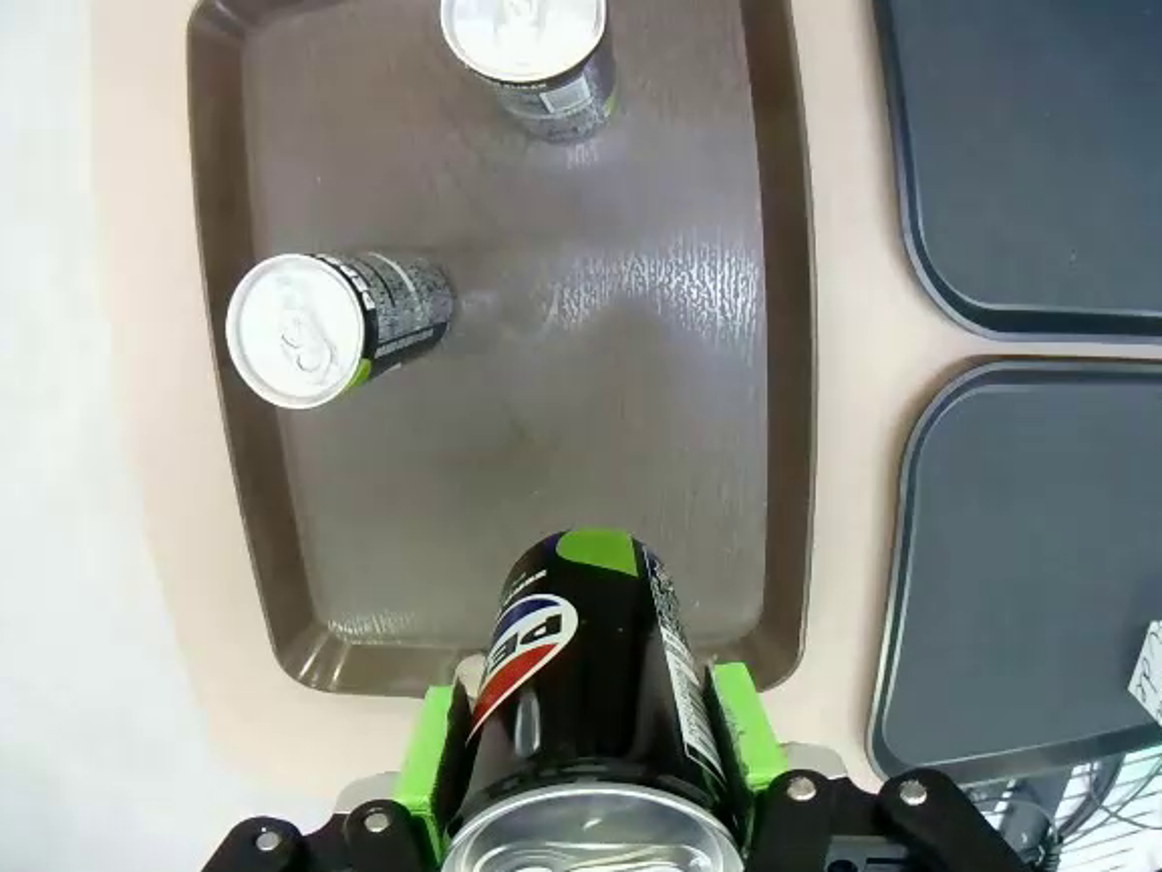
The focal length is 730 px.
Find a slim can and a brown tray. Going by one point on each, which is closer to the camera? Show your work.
Slim can: pixel (595, 846), depth ≈ 9.9 cm
Brown tray: pixel (617, 381), depth ≈ 34.0 cm
Comparison: 9.9 < 34.0
Closer: slim can
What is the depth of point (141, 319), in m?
0.36
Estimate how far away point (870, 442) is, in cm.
33.4
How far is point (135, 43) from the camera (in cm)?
31.0
